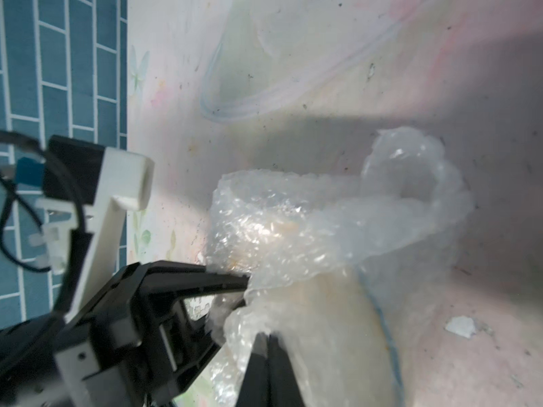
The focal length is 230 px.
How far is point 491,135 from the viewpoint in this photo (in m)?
0.108

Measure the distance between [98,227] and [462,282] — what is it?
0.189m

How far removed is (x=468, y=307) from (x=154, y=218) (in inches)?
15.91

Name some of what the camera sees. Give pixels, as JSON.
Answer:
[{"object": "fragile bowl", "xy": [340, 334]}]

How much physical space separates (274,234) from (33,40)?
55.8 cm

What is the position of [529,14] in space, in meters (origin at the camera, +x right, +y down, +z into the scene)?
(0.105, -0.072, 0.100)

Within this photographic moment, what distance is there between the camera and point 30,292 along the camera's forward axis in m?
0.436

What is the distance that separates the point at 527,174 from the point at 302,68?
5.45 inches

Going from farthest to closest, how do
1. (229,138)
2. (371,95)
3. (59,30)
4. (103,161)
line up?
(59,30) → (229,138) → (371,95) → (103,161)

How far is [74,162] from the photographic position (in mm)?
114

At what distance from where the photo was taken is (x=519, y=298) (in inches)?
4.06

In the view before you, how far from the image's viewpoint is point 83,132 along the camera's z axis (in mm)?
460

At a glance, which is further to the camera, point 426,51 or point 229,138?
point 229,138

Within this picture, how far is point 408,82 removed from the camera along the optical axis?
129 mm

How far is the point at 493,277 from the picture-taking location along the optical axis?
10.8 cm

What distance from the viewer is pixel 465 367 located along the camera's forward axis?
11.5 centimetres

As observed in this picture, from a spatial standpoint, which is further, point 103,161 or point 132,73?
point 132,73

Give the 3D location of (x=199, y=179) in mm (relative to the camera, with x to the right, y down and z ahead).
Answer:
(-89, -27, 278)
